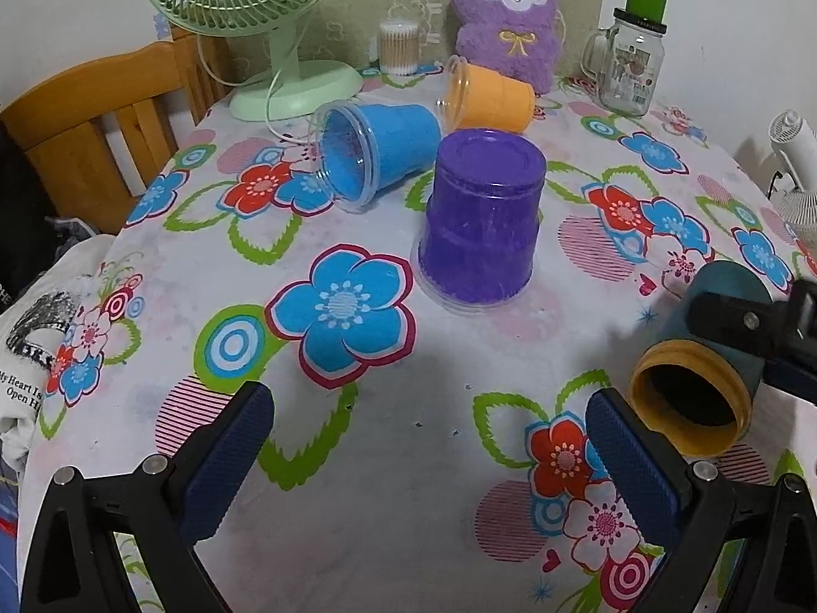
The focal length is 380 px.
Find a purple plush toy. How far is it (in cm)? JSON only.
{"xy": [506, 8], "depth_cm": 36.4}
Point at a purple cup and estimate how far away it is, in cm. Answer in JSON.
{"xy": [482, 222], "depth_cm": 17.1}
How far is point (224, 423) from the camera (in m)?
0.08
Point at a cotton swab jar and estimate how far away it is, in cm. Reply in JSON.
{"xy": [398, 48], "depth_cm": 43.5}
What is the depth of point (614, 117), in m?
0.41
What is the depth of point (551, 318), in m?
0.21
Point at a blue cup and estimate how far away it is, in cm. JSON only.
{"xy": [371, 156], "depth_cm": 22.4}
